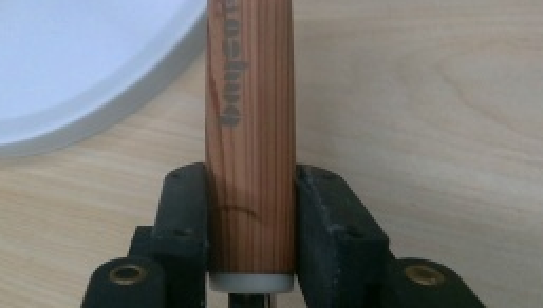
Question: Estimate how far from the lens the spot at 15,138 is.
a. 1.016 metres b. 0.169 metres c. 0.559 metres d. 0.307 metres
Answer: b.

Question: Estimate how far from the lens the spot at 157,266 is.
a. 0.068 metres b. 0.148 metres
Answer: a.

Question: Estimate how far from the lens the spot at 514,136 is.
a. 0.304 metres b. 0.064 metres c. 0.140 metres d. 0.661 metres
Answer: c.

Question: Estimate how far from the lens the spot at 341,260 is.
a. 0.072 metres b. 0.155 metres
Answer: a.

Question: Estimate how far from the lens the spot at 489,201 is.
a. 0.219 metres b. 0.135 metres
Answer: b.

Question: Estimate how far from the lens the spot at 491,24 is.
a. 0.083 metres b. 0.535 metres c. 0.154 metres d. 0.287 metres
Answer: c.

